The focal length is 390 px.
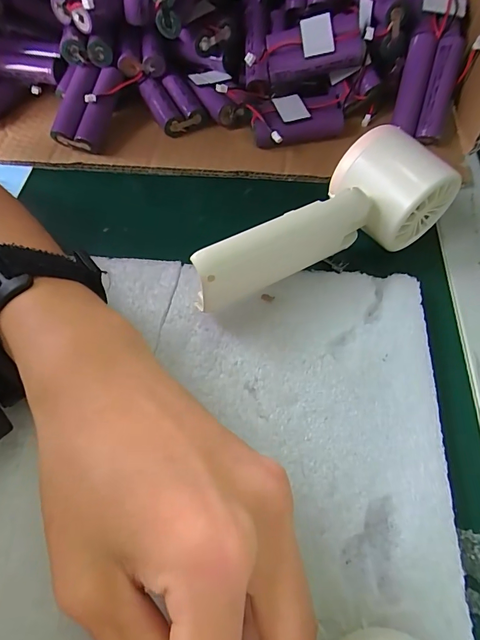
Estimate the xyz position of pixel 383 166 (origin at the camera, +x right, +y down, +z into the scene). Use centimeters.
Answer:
(8.2, -8.8, 22.2)

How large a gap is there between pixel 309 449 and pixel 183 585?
3.81 inches

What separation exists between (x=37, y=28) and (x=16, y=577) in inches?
16.02

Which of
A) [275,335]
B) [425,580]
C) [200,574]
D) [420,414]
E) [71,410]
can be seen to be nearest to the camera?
[200,574]

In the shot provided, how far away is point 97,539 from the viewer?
0.355 ft

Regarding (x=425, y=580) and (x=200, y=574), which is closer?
(x=200, y=574)

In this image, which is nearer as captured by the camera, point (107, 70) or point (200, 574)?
point (200, 574)

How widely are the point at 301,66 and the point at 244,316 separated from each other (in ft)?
0.64

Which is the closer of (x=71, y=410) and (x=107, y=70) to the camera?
(x=71, y=410)

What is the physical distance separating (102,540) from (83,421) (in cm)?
3.5

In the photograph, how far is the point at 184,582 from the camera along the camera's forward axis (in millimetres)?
97

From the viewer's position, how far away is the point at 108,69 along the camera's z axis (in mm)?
296

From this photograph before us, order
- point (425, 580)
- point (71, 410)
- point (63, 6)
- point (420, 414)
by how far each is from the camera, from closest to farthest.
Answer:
point (71, 410) < point (425, 580) < point (420, 414) < point (63, 6)

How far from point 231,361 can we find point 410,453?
0.10m

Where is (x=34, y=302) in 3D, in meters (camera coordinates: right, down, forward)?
(-0.084, -0.007, 0.159)

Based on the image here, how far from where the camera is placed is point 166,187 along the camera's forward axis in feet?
1.00

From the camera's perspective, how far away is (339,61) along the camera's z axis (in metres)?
0.28

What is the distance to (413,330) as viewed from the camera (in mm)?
209

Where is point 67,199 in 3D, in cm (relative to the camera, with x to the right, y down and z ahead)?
(-14.2, -9.9, 32.0)

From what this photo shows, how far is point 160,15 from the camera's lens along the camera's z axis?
26.5cm

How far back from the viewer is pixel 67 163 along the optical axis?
29.8cm

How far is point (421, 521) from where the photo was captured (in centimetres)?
16.5

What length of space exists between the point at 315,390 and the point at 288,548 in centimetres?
8.8
